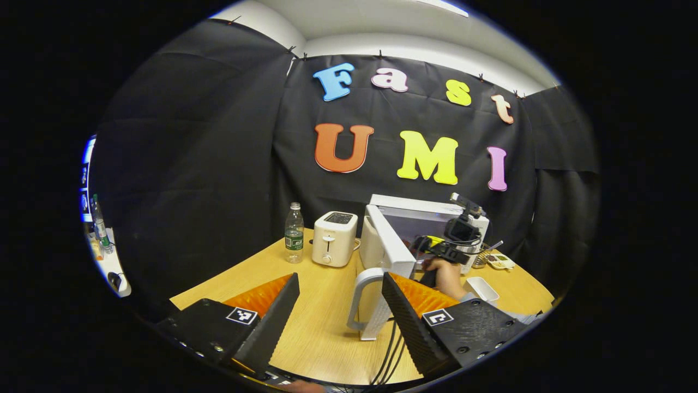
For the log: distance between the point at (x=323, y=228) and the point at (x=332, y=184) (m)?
approximately 0.414 m
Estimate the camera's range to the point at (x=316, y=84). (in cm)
approximately 80.4 cm
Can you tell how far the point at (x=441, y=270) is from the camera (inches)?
approximately 10.6 in
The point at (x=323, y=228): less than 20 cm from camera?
no
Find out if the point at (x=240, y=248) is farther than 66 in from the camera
no
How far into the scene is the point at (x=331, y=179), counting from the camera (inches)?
approximately 33.8 in
